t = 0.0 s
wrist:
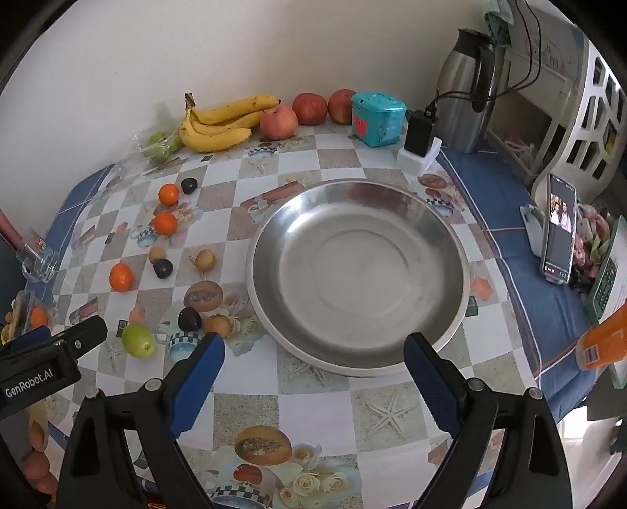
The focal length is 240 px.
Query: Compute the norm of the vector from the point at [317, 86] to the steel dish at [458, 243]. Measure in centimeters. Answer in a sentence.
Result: The distance is about 46.4 centimetres.
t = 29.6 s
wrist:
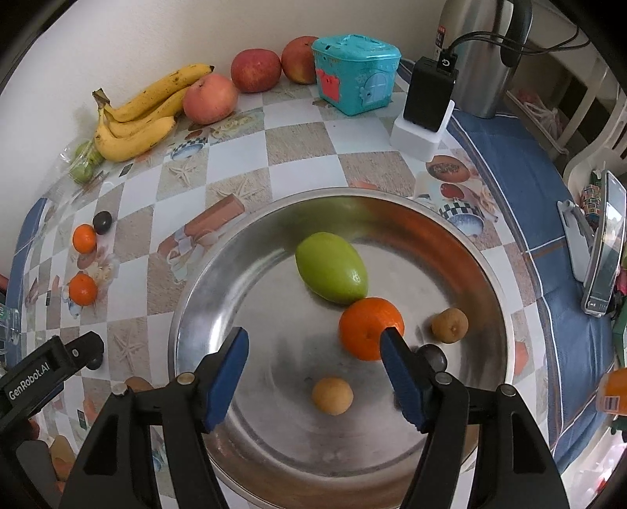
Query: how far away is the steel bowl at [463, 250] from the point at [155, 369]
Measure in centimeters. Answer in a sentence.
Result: It comes to 26.1 centimetres.
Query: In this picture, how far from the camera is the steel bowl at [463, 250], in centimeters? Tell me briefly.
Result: Estimated at 14.5 centimetres.
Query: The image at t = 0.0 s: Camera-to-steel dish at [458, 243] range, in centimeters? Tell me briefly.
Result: 23.7 centimetres, roughly.
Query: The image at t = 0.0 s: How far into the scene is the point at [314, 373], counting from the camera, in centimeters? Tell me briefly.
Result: Looks like 21.2 centimetres.
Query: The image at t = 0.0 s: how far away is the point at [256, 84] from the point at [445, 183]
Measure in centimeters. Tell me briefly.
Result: Close to 45.3 centimetres.
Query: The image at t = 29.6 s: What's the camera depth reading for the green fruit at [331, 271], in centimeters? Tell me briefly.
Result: Maybe 14.6 centimetres.
